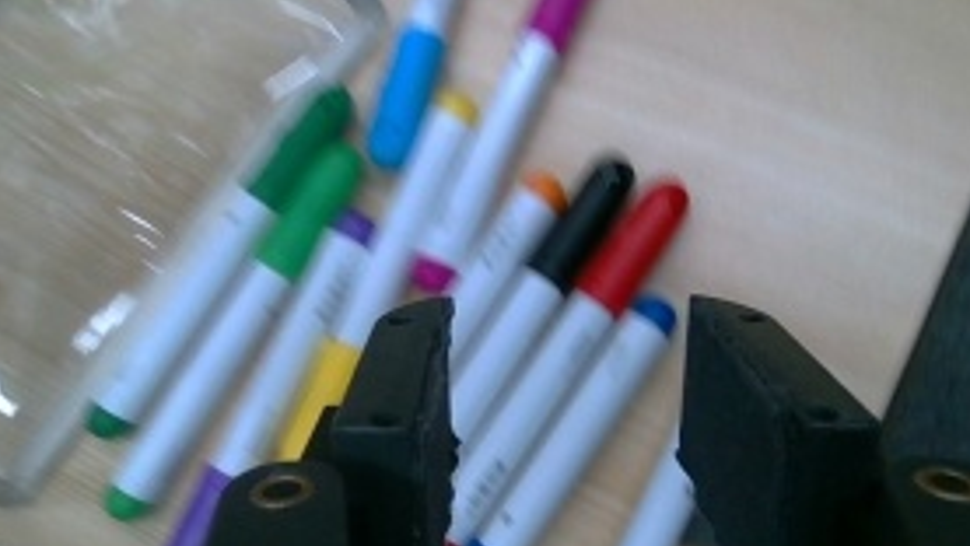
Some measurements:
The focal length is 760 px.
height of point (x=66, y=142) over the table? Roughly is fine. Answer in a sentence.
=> Its height is 0 inches.
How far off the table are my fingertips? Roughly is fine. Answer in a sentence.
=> The drop is 5 inches.
